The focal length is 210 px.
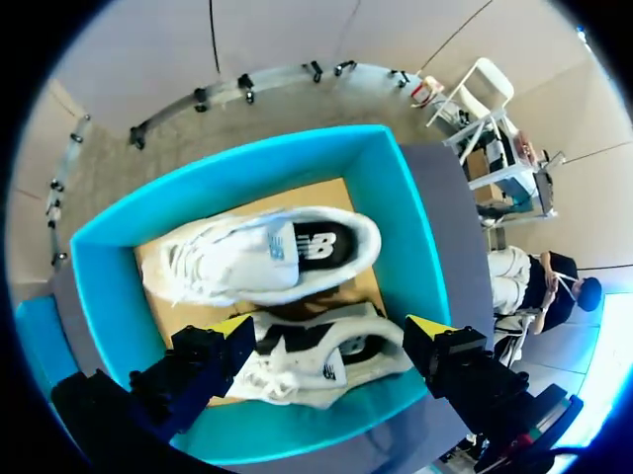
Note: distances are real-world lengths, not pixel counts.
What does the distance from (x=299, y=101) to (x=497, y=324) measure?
6.333ft

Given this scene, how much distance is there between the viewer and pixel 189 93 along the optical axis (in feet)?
2.69

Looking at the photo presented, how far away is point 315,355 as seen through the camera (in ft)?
0.60

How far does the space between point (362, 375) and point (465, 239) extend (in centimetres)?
35.7

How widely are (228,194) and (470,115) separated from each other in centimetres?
240.7

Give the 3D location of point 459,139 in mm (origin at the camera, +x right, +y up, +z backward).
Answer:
(834, 670, -1039)

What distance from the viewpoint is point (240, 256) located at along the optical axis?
177 mm

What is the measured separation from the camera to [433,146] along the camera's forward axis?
0.39 m

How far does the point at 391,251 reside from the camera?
0.25m

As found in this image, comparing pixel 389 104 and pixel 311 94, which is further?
pixel 389 104

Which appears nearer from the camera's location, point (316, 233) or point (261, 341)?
point (261, 341)

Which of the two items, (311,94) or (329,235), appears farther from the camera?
(311,94)

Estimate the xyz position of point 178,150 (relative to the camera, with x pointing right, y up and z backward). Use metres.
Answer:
(-0.908, 0.553, -0.909)

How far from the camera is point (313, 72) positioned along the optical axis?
46.45 inches

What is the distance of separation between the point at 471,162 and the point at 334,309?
3.898 ft

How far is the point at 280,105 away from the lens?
3.599ft

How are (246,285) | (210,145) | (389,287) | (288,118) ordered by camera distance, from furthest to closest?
(288,118)
(210,145)
(389,287)
(246,285)

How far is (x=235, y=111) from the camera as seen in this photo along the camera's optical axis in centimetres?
101.7

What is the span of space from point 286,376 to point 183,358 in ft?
0.50

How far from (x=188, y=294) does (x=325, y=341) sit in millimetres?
148

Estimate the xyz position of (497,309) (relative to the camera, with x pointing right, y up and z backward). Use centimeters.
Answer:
(102.2, -40.7, -91.8)

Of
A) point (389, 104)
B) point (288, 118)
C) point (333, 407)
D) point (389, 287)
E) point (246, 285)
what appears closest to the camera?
point (246, 285)

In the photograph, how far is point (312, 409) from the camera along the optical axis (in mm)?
202
